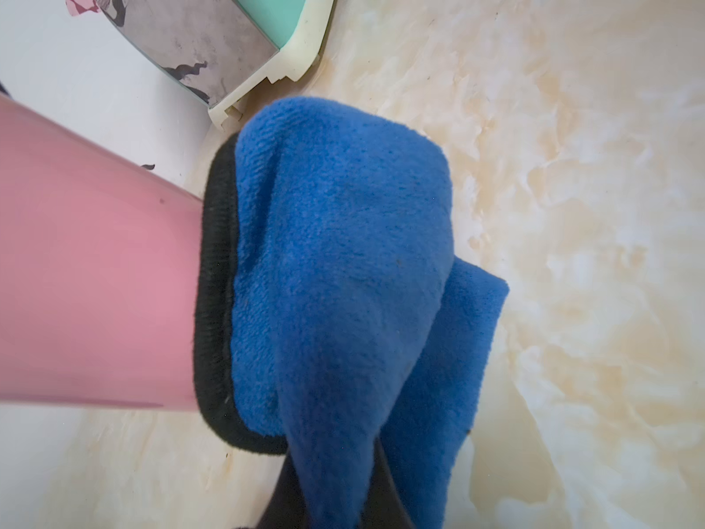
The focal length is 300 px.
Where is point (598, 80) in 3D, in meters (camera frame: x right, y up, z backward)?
(0.108, 0.076, -0.137)

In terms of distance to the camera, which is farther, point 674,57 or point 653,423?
point 674,57

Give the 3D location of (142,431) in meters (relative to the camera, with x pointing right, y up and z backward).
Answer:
(-0.193, -0.143, -0.260)

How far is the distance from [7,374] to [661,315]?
0.617 ft

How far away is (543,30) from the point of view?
0.160 meters

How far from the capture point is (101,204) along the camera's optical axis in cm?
7.3

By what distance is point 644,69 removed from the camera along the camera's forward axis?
0.422 feet

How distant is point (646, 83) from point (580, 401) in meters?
0.120

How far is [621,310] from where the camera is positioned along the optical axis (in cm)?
10.9

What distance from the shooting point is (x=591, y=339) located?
0.363 ft

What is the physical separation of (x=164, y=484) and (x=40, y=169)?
0.242m

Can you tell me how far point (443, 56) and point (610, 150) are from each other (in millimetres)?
120

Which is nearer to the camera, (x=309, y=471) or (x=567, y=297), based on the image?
(x=309, y=471)

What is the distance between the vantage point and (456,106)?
177 millimetres

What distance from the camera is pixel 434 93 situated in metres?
0.190

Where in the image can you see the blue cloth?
(337, 274)

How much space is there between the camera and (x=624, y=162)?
12.2cm

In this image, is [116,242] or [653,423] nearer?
[116,242]
